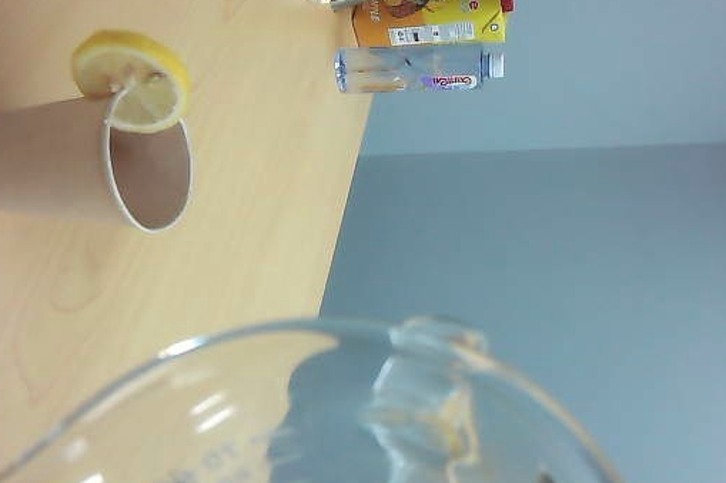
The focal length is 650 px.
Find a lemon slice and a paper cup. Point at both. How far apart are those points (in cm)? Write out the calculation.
Lemon slice: pixel (116, 60), depth ~ 30.4 cm
Paper cup: pixel (54, 158), depth ~ 30.9 cm
Offset across the image ~ 5.5 cm
Depth offset = 30.9 - 30.4 = 0.5 cm
Total distance = sqrt(offset across the image**2 + depth offset**2) = sqrt(5.5**2 + 0.5**2) = 5.5 cm
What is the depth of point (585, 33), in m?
2.160
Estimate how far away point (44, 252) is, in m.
0.386
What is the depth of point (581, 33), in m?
2.161
